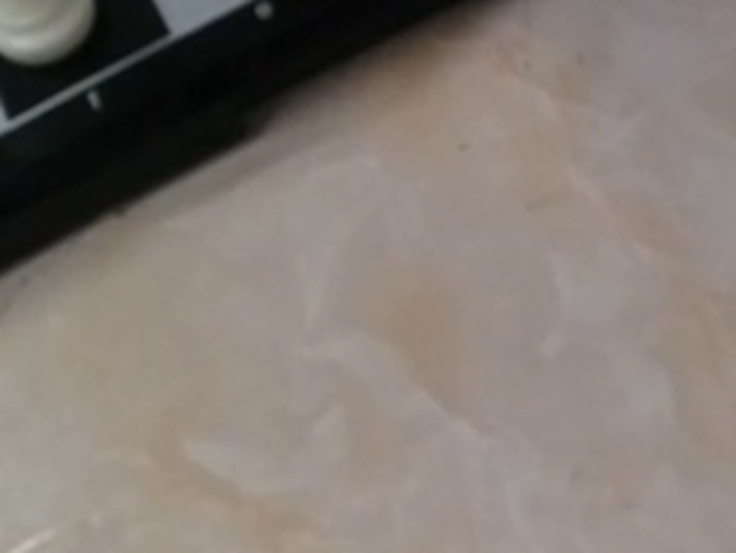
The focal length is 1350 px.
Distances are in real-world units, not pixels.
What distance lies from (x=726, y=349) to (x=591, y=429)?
0.03 metres

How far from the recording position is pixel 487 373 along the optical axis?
0.701 ft

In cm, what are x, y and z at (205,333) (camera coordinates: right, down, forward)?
(-2.7, 0.9, 22.5)

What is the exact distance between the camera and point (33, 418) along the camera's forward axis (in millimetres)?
225

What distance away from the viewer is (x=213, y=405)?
22.0cm

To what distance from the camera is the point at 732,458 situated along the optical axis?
0.20 m

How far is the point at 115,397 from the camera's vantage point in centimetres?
22.4

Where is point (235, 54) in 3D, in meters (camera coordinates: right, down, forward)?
(-0.022, -0.037, 0.226)

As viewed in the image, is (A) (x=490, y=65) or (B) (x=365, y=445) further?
(A) (x=490, y=65)

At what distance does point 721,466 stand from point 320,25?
0.10 meters

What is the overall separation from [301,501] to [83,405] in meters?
0.04

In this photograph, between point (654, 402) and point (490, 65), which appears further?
point (490, 65)

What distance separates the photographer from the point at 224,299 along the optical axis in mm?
227

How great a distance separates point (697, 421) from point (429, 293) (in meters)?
0.05

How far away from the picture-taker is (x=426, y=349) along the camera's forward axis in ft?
0.71

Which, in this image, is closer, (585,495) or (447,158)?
(585,495)

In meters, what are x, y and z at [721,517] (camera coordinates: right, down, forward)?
(0.053, 0.036, 0.198)

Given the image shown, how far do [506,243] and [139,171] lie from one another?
2.51 inches

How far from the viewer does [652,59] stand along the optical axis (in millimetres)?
231

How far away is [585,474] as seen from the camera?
0.20 meters

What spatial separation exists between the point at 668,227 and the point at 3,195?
4.34 inches
